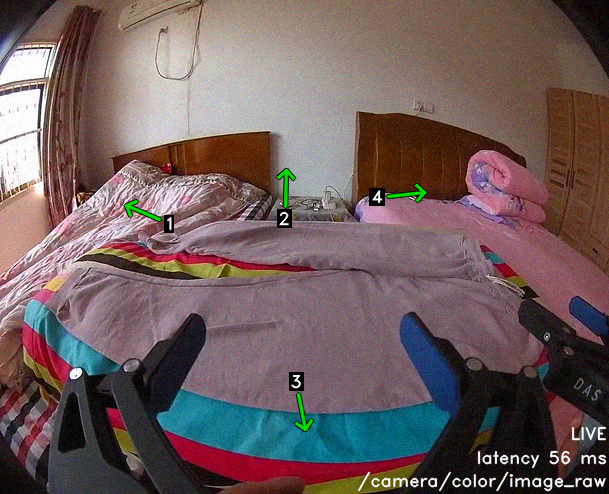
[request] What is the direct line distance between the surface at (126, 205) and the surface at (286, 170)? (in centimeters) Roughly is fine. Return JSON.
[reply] {"result_cm": 120}
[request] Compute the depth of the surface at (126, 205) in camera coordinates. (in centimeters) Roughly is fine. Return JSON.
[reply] {"result_cm": 125}
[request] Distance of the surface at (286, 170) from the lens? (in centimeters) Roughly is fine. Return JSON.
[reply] {"result_cm": 167}
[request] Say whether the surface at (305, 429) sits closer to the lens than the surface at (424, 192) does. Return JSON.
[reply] {"result": true}
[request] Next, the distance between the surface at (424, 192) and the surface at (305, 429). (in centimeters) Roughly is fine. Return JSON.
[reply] {"result_cm": 171}
